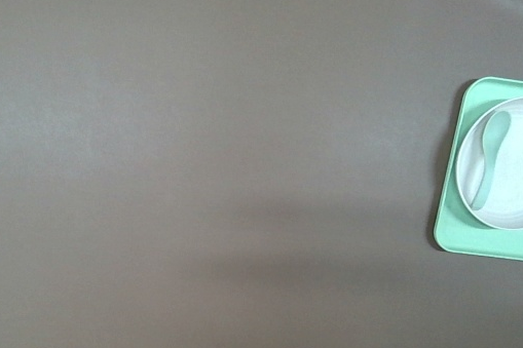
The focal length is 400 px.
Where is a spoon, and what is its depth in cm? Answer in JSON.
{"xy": [497, 127], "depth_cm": 60.2}
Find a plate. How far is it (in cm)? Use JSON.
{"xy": [503, 211], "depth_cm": 62.3}
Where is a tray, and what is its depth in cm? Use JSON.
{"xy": [460, 233], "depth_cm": 62.7}
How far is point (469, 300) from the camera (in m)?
0.645
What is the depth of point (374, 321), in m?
0.643
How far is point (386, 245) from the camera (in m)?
0.625
